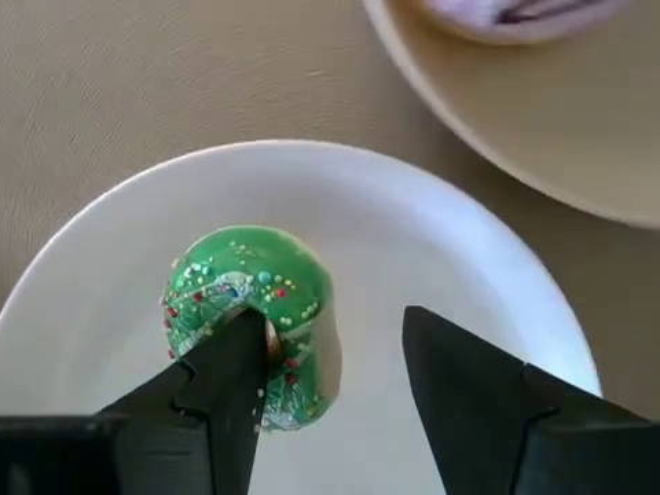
Estimate depth: point <58, 184>. A rough figure will do.
Maybe 15 cm.
Can you estimate how far the small white plate located at <451, 234> is from the green sprinkled mini donut located at <252, 289>? A rough figure will do.
Just about 7 cm.
Please estimate how far point <334, 382> lies from point <36, 127>. A rough figure will do.
Around 13 cm.
